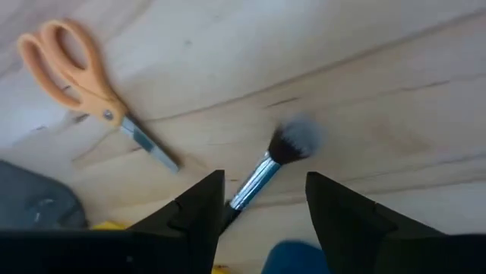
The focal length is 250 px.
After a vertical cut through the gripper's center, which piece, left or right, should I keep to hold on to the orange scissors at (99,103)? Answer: left
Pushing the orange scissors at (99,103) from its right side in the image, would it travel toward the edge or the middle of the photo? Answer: the edge
